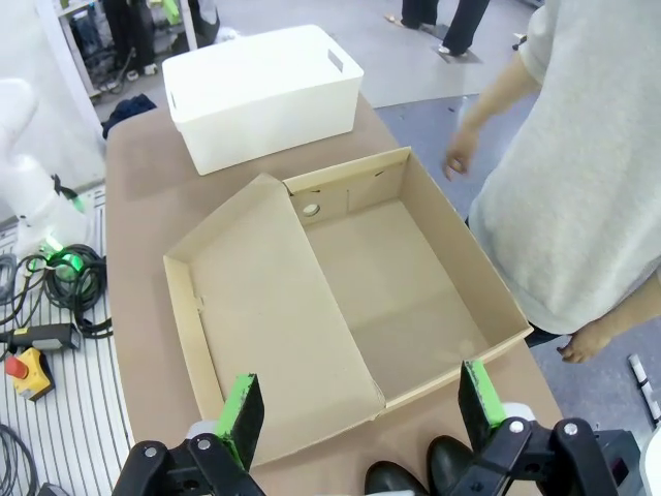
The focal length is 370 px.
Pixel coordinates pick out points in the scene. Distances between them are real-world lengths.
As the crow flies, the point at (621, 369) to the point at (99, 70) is four hundred thirty-seven centimetres.
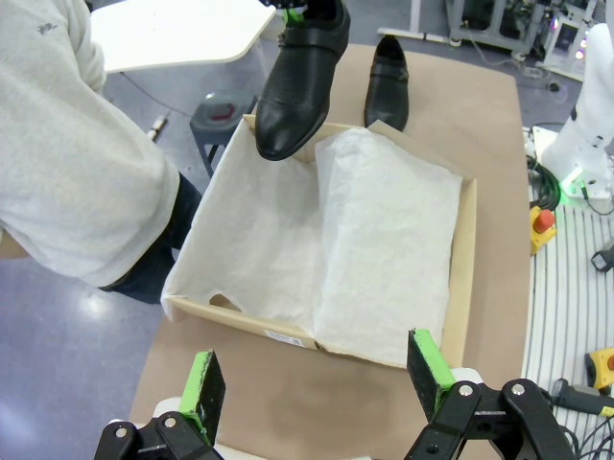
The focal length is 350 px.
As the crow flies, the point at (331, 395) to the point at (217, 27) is one hundred two centimetres.
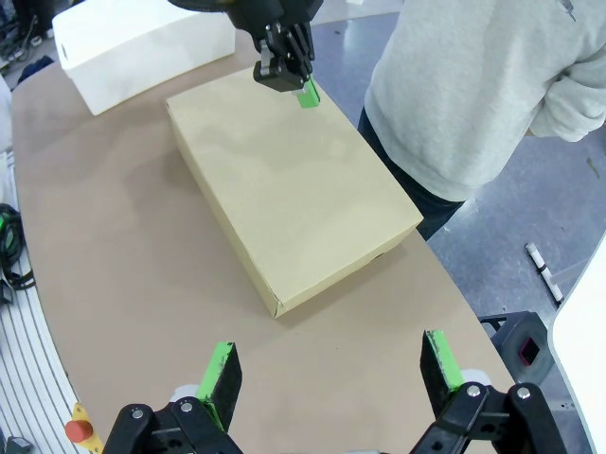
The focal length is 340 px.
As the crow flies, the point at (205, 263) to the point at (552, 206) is two hundred fifteen centimetres.
